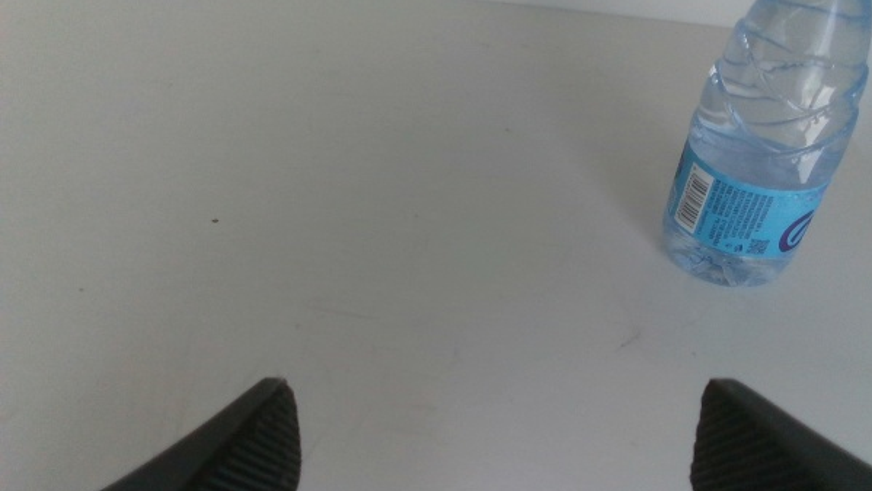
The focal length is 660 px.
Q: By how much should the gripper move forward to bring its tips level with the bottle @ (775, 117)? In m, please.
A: ~0.165 meters.
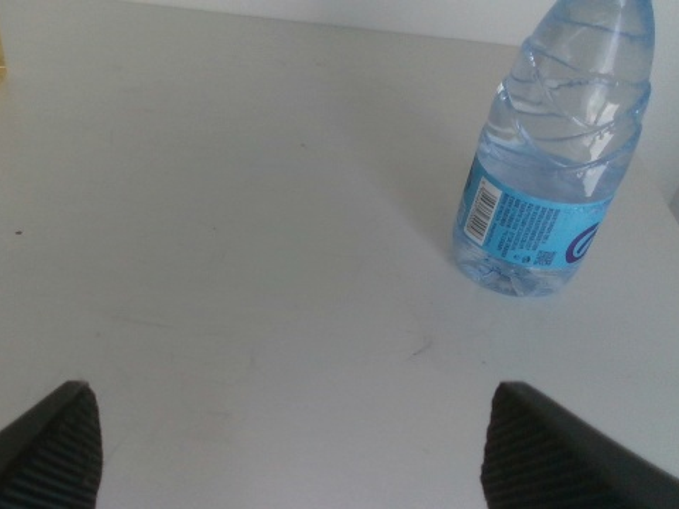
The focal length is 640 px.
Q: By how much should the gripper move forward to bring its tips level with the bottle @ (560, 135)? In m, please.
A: ~0.166 meters.
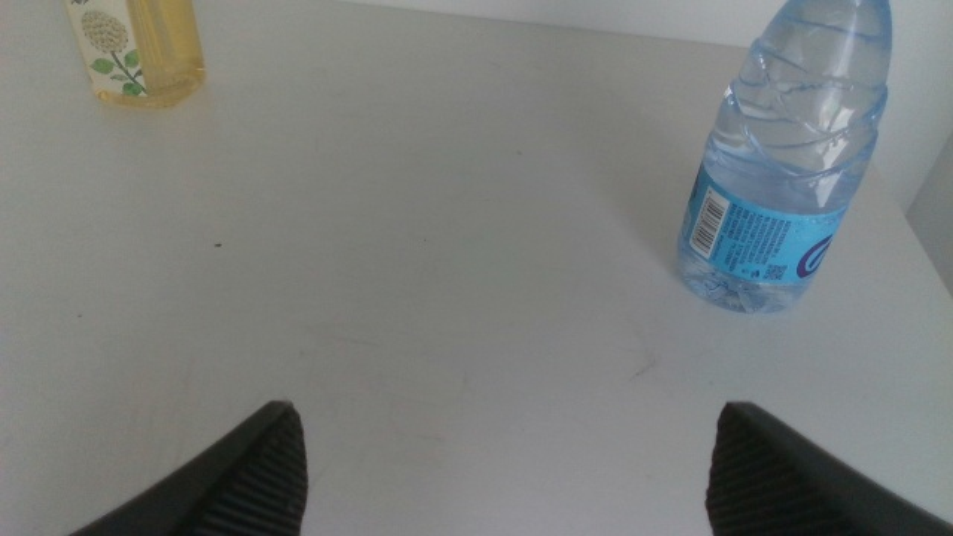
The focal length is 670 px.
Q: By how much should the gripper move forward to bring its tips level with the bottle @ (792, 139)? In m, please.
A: ~0.164 meters.
